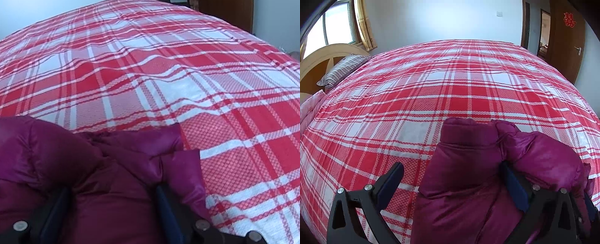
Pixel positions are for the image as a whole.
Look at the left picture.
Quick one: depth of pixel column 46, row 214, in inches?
2.8 in

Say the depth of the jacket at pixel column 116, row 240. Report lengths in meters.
0.083 m

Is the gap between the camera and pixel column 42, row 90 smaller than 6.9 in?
no

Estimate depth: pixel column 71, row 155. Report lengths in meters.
0.101 m

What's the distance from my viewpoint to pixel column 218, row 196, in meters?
0.112 m

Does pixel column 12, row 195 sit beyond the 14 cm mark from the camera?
no

